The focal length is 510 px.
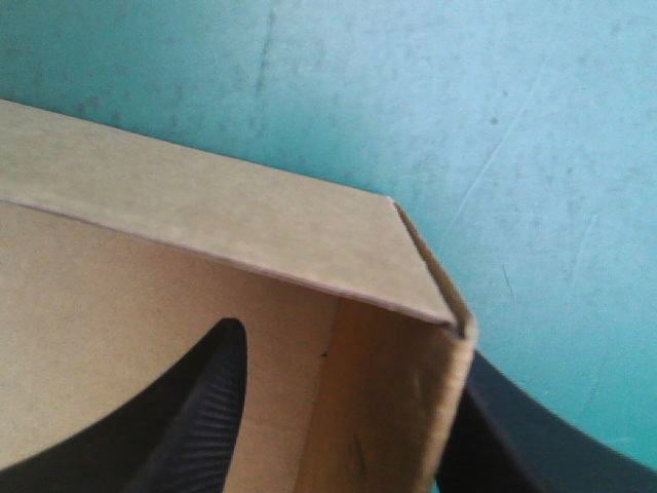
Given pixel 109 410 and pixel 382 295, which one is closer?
pixel 382 295

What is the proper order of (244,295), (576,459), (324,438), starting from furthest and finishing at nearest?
(244,295) → (324,438) → (576,459)

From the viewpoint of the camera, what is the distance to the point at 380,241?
0.370 feet

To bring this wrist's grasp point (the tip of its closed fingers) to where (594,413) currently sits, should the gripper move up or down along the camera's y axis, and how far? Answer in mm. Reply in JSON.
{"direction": "down", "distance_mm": 39}

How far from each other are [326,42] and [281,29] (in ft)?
0.050

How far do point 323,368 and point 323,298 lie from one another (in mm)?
26

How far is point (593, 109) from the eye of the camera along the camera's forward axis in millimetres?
170

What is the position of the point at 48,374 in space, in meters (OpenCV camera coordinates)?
(-0.102, 0.056, 0.188)

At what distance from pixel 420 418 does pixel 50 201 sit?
6.9 centimetres

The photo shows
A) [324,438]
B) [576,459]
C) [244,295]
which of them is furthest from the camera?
[244,295]

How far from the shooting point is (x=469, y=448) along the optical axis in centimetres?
8.6

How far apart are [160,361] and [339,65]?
123 mm

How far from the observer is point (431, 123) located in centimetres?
17.2

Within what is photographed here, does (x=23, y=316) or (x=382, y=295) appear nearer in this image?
(x=382, y=295)

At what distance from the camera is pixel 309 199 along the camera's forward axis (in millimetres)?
138

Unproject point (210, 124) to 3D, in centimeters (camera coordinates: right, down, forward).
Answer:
(-4.0, -3.3, 17.3)

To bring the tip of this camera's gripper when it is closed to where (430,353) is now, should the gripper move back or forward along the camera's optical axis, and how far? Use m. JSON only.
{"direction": "back", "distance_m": 0.038}

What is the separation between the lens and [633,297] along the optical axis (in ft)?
0.600

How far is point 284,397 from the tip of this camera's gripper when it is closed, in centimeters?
7.7

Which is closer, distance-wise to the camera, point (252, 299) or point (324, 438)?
point (324, 438)

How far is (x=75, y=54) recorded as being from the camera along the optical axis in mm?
169

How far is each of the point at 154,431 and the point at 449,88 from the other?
0.138 m

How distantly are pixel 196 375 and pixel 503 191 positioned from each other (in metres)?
0.126

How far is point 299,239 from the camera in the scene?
98 mm

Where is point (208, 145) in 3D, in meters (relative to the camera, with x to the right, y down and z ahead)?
(-0.041, -0.026, 0.174)

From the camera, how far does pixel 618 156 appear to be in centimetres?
17.3

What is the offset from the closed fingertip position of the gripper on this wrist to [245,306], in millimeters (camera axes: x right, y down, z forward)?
(-31, -2, 61)
